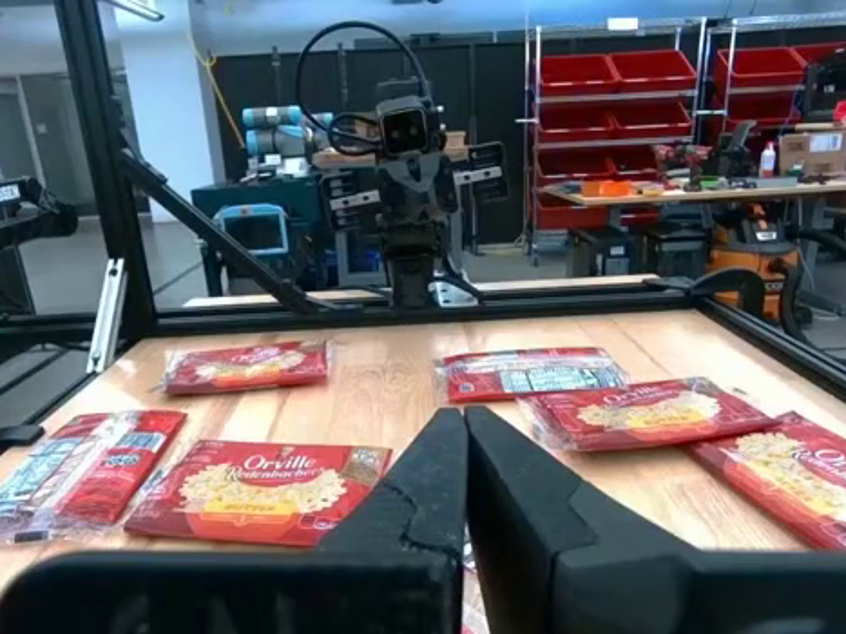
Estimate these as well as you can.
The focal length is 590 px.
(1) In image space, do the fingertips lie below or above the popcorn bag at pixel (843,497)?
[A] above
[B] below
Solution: [A]
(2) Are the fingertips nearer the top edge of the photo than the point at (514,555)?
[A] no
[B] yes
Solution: [B]
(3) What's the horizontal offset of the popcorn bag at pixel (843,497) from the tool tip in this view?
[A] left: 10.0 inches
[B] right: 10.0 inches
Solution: [B]
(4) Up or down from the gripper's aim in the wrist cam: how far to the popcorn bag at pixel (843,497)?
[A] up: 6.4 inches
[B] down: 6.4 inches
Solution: [B]
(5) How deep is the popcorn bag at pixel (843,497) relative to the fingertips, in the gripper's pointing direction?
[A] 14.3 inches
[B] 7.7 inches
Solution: [B]
